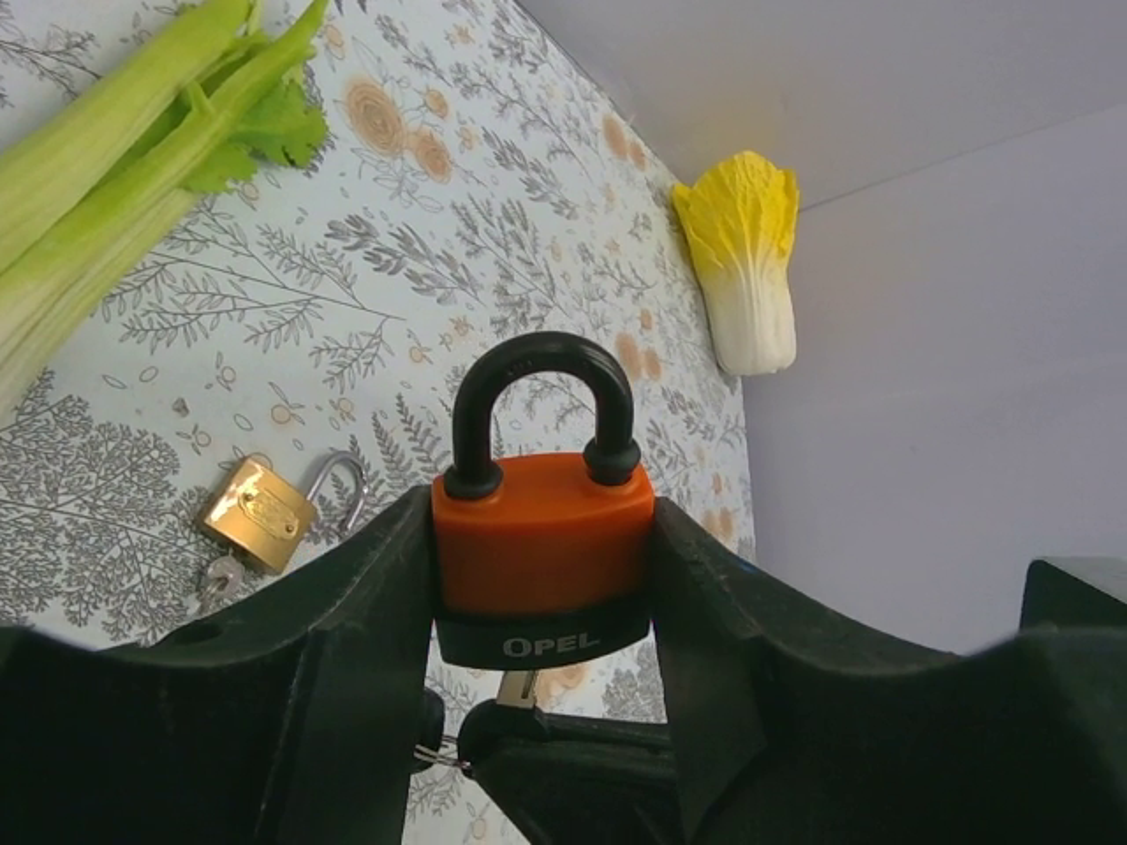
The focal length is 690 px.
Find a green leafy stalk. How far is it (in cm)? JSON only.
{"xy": [53, 168], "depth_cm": 20.2}
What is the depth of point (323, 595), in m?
0.091
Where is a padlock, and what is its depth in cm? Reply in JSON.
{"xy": [541, 536], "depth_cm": 12.5}
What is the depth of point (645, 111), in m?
0.640
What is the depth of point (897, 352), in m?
0.693
